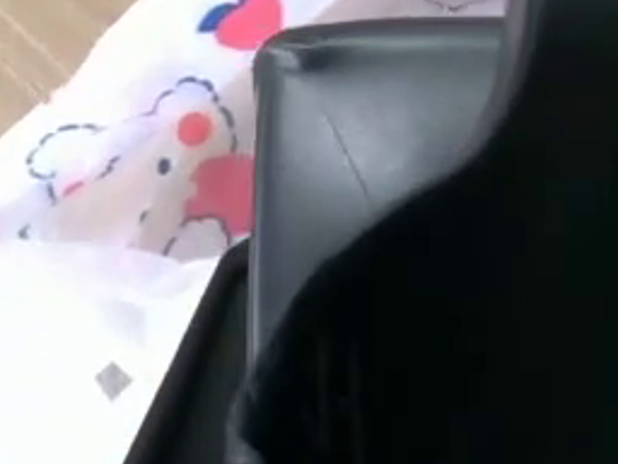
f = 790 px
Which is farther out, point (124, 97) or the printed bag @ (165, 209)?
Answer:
The printed bag @ (165, 209).
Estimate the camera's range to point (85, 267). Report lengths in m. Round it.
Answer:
0.31 m.
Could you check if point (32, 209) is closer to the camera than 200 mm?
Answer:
Nope.
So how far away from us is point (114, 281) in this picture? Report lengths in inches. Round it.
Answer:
12 in.
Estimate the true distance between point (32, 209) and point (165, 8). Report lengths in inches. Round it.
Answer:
4 in.
